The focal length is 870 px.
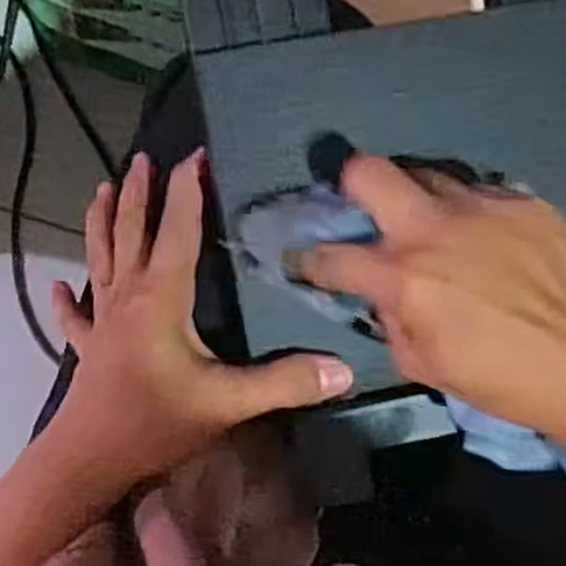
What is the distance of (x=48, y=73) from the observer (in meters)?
0.820

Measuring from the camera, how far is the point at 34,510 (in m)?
0.331

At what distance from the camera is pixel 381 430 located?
390 millimetres

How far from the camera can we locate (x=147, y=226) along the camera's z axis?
0.411m

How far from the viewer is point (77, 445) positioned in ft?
1.116

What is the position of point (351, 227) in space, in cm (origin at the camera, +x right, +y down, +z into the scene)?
(2.6, -2.1, 34.1)

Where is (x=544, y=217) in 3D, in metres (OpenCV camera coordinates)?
(0.098, -0.024, 0.336)

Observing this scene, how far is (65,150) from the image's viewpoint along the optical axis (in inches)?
32.73

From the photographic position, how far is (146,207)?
16.48 inches

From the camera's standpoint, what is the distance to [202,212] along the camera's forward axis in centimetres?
39.3

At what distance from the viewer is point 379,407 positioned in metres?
0.390
